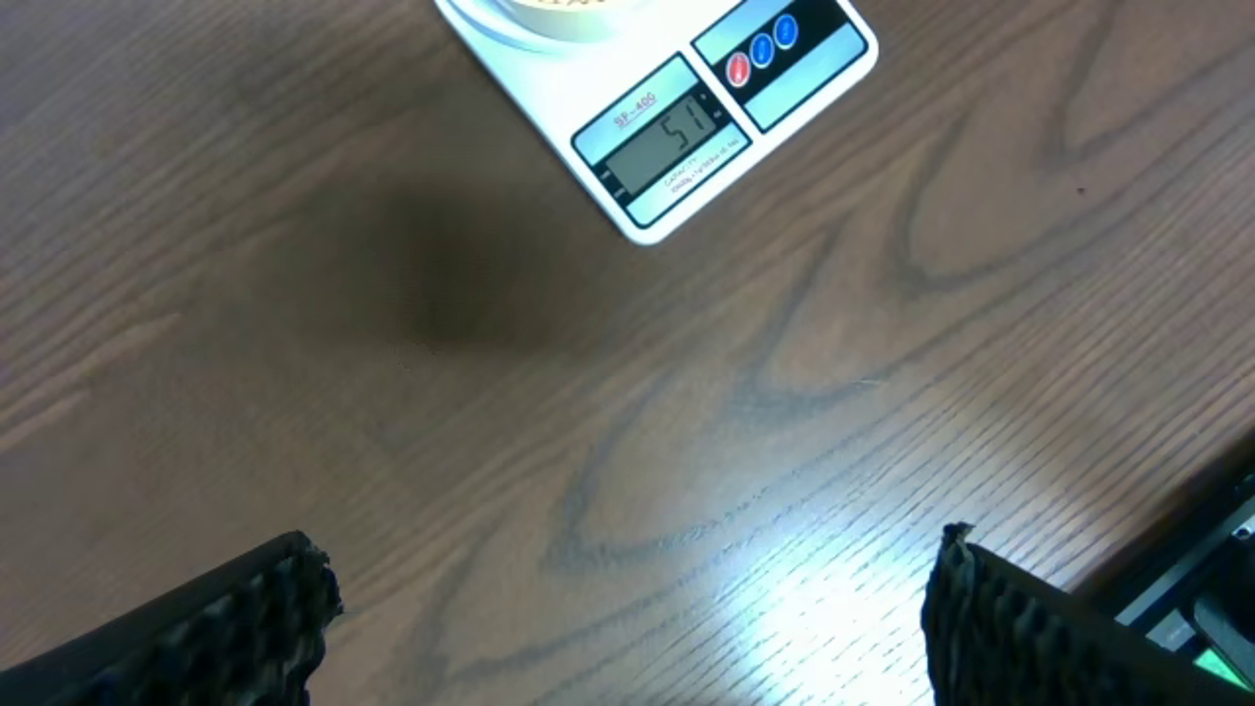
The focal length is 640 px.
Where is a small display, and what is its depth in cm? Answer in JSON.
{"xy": [681, 128], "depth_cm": 29.7}
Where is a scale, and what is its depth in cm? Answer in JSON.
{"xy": [663, 87], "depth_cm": 29.7}
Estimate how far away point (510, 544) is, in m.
0.302
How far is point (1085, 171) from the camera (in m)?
0.306
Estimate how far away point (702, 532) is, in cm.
29.9
